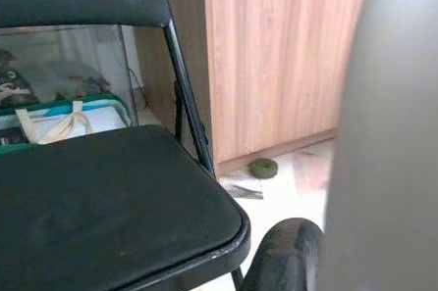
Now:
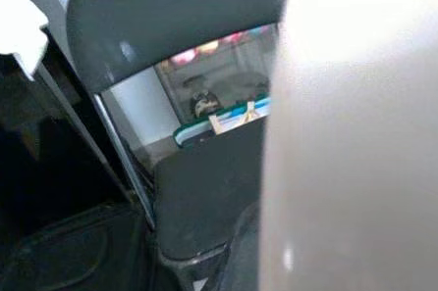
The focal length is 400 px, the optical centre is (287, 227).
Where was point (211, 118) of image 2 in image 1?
[19, 112]
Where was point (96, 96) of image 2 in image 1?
out of view
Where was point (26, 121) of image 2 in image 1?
out of view
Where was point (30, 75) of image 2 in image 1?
out of view
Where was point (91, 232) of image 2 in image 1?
out of view
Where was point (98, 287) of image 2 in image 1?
out of view
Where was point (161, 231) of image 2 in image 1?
out of view
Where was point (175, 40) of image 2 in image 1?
out of view
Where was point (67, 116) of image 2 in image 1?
out of view
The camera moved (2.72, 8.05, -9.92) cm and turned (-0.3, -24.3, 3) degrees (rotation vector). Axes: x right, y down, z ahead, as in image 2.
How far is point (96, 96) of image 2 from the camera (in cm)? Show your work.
In image 1: out of view, so can't triangulate
Depth ~ 69.6 cm
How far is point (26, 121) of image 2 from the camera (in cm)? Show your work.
In image 1: out of view, so can't triangulate
Depth ~ 94.2 cm
